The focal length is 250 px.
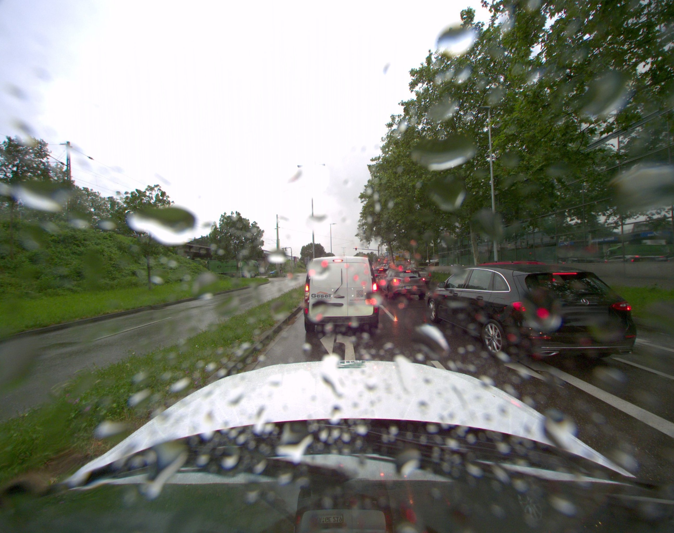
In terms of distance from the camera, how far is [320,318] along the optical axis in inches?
218

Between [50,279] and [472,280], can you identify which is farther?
[50,279]

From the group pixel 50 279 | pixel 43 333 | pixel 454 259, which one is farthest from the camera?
pixel 454 259

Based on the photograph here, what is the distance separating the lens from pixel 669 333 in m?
5.69

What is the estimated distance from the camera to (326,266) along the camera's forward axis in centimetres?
567

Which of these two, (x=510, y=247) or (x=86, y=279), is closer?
(x=86, y=279)

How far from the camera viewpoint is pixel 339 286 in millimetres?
5580

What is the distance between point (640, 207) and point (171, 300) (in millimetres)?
39234

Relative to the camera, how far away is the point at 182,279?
25.3 m

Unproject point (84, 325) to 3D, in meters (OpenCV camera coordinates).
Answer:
(-9.36, 2.16, 9.17)

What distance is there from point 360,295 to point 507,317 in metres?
2.75

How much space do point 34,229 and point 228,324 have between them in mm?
26930

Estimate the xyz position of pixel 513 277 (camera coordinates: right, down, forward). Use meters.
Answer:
(2.72, 0.19, 3.98)

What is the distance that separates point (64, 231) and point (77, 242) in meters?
2.89

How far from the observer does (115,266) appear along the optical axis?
21.4 meters

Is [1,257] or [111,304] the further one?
[1,257]

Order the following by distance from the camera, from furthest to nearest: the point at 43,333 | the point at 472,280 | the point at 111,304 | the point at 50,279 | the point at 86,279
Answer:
1. the point at 86,279
2. the point at 50,279
3. the point at 111,304
4. the point at 43,333
5. the point at 472,280

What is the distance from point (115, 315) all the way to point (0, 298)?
22.3 feet

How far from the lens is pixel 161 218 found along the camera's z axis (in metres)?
17.8

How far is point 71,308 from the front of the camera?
9788 mm

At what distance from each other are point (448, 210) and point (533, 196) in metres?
6.07

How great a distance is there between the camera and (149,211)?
16.2 m

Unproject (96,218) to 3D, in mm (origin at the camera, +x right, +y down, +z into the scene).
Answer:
(-61957, -11541, 63797)
